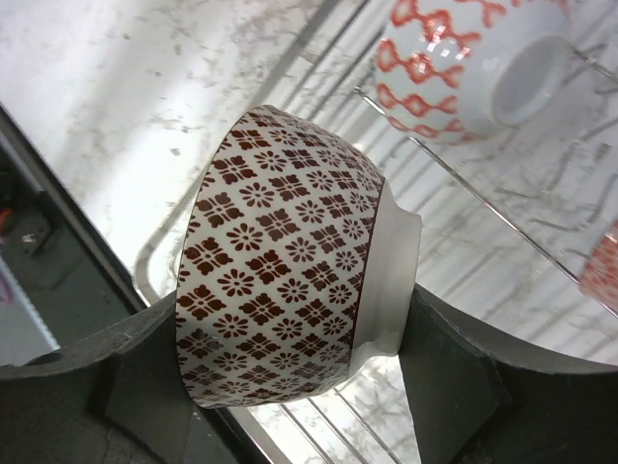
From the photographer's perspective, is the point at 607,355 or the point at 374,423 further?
the point at 374,423

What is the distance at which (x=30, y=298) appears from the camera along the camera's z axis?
19.11 inches

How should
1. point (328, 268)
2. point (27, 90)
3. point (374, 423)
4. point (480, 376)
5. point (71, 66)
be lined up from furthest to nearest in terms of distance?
point (27, 90)
point (71, 66)
point (374, 423)
point (328, 268)
point (480, 376)

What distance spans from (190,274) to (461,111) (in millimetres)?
175

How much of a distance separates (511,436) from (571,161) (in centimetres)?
27.8

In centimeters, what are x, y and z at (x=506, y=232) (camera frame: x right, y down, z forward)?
(15.1, 0.1, 29.6)

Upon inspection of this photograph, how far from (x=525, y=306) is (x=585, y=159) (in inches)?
4.50

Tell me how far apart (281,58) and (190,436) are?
1.298 feet

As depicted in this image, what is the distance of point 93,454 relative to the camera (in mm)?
69

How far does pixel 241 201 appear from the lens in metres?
0.099

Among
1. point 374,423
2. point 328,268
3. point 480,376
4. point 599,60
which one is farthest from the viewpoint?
point 374,423

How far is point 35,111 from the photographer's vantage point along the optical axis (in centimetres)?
47.6

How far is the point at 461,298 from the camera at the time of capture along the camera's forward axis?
30.9 centimetres

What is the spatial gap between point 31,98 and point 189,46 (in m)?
0.245

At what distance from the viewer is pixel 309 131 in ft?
0.414

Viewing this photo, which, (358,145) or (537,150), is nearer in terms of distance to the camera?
(537,150)

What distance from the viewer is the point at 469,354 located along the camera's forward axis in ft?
0.262

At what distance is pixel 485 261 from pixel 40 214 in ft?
1.617

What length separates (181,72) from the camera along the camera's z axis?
39.6 cm

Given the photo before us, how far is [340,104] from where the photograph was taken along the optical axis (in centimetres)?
33.8

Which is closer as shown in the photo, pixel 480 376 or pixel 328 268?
pixel 480 376

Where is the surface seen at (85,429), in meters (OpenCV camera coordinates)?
(-0.038, 0.033, 0.064)

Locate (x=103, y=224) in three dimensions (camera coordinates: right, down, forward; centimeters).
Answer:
(-23.8, -0.9, 44.2)
